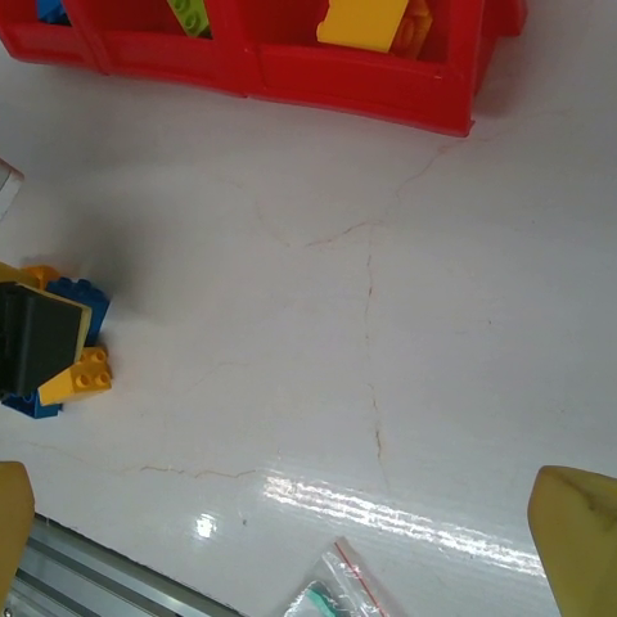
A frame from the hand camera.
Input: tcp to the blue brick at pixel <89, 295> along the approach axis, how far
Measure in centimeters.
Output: 25.1
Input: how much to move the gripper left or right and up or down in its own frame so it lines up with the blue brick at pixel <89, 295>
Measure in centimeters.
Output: left by 13.4, then down by 7.9
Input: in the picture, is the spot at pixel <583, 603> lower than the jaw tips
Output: yes
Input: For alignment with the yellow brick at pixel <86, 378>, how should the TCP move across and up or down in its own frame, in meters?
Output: left by 0.131, then down by 0.124
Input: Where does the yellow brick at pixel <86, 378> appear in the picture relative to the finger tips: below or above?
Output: above
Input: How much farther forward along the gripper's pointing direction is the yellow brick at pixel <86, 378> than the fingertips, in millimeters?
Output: 215
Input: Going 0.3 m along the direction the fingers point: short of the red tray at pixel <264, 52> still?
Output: no
